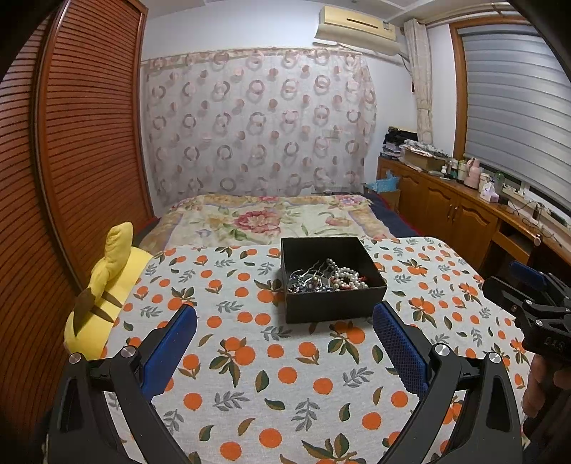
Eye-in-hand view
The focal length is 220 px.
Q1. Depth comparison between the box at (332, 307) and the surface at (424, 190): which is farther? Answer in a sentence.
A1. Of the pair the box at (332, 307) and the surface at (424, 190), the one farther out is the surface at (424, 190).

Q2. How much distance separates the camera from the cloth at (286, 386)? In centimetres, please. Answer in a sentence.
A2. The depth of the cloth at (286, 386) is 20 cm.

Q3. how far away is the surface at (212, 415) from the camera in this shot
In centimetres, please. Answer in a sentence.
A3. The camera sees the surface at (212, 415) at a depth of 16 cm.

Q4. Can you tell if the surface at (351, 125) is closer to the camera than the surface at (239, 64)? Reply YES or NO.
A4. NO

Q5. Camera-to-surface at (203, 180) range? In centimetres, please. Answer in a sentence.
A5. The distance between the lens and the surface at (203, 180) is 202 cm.

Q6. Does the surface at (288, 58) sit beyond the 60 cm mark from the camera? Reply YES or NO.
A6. YES

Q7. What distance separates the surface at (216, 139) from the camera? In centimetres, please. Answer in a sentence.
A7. In this image, the depth of the surface at (216, 139) is roughly 184 cm.

